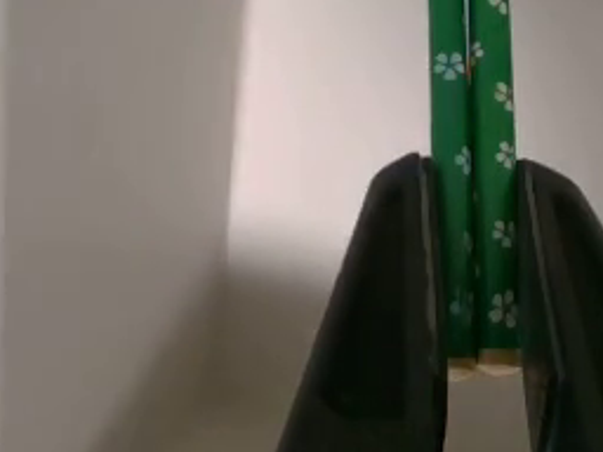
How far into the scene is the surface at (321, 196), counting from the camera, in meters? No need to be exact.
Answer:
Approx. 0.31m.
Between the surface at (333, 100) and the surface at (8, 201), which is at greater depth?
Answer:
The surface at (333, 100).
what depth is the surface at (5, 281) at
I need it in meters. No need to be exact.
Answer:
Approx. 0.21m.
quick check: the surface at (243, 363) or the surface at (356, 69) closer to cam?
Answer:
The surface at (356, 69).
